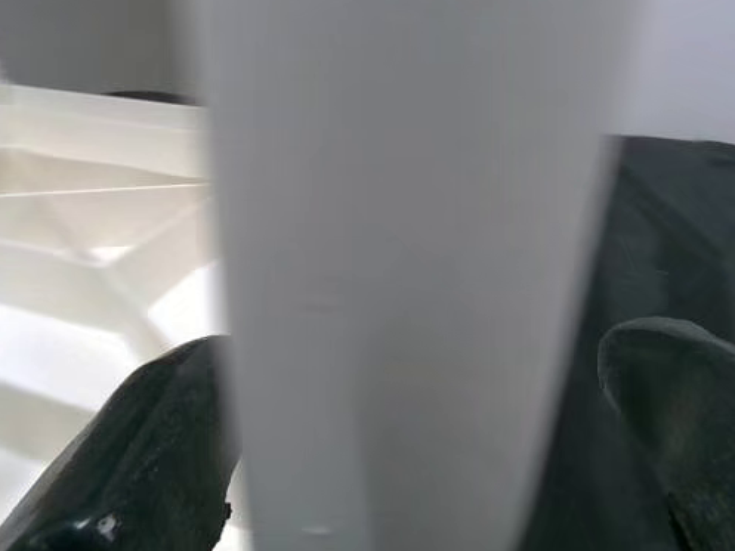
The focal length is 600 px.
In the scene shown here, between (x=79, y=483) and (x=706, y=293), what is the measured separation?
0.258 metres

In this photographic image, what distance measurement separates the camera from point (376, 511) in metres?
0.067

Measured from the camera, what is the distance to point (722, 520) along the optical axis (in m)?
0.067

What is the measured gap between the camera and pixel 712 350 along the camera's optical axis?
77 millimetres

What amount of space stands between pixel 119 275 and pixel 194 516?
0.177m

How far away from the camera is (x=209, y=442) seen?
0.246ft

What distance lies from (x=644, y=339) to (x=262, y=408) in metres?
0.057

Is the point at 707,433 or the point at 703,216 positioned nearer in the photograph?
the point at 707,433

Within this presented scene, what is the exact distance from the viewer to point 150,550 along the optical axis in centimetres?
6.2

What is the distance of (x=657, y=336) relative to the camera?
8.5 centimetres

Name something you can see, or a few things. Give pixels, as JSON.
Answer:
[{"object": "leg", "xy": [400, 279]}]

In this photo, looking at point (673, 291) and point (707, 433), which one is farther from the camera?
point (673, 291)

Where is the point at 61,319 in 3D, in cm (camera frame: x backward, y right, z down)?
(-22.1, -11.2, 1.6)

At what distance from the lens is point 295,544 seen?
74 millimetres

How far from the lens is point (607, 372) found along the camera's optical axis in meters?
0.097

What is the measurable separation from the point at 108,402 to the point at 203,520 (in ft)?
0.060

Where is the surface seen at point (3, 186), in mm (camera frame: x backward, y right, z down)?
(-326, -196, -48)
